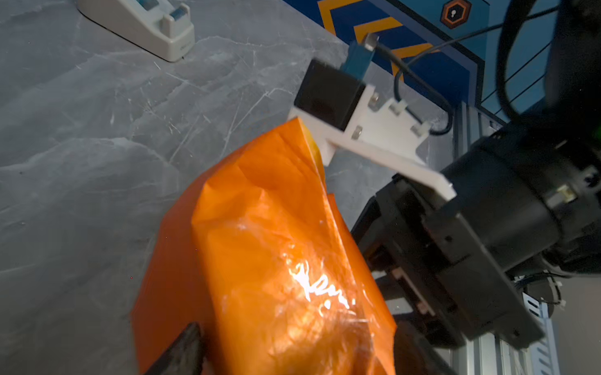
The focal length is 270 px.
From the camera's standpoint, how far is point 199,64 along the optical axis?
331 millimetres

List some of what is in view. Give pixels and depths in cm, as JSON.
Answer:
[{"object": "wrapping paper", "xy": [279, 280], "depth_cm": 9.2}]

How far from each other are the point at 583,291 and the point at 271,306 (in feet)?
1.788

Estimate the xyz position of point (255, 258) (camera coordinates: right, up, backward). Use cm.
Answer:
(-1.5, -2.2, -9.2)

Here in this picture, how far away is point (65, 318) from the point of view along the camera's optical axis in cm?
18.2

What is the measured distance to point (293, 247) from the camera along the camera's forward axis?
0.323 ft

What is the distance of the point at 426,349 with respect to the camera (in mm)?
81

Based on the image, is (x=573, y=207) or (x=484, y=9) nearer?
(x=573, y=207)

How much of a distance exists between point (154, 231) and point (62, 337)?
8.1 cm

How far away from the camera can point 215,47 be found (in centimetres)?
35.5

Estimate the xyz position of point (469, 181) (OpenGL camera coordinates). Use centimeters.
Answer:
(8.5, 0.3, -13.8)

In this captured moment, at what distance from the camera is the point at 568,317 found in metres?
0.366

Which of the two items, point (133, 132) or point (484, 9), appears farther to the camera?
point (484, 9)

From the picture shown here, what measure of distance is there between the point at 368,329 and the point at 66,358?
0.193 metres

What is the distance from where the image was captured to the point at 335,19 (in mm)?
533

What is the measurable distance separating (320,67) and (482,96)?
0.548 m

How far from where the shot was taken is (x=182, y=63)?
0.321m

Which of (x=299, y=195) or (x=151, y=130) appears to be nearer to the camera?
(x=299, y=195)
